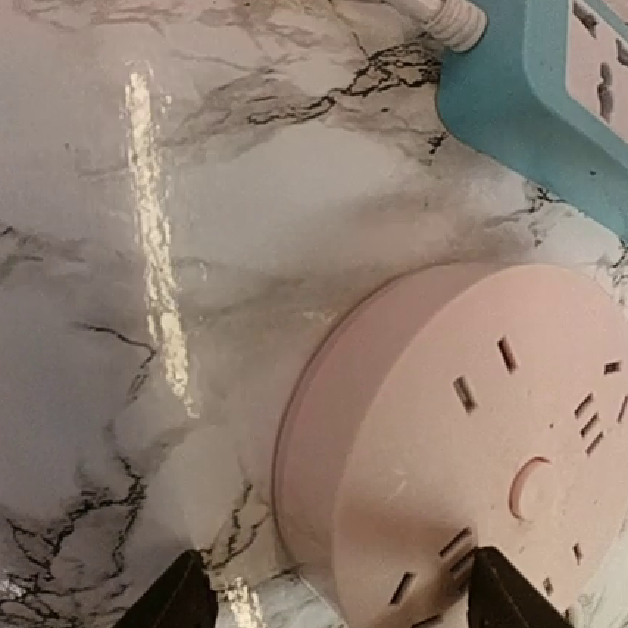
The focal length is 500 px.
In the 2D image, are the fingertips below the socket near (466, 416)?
yes
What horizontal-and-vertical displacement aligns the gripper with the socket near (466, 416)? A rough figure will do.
2 centimeters to the right, then 3 centimeters up
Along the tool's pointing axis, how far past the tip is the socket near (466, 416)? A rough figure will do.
1 centimeter
